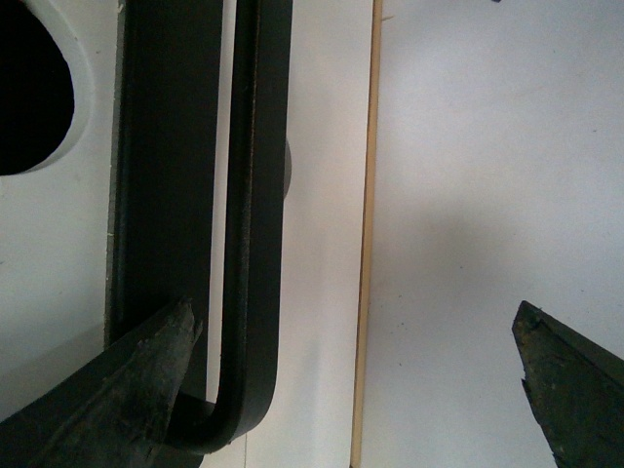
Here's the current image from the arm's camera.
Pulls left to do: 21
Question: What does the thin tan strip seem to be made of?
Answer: Possibly wood

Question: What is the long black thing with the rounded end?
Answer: It looks like a bar handle.

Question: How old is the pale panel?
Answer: Can't tell from the photo

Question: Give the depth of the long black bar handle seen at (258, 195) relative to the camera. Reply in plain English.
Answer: 8.2 cm or so.

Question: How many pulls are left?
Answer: There are 21 pulls left to do.

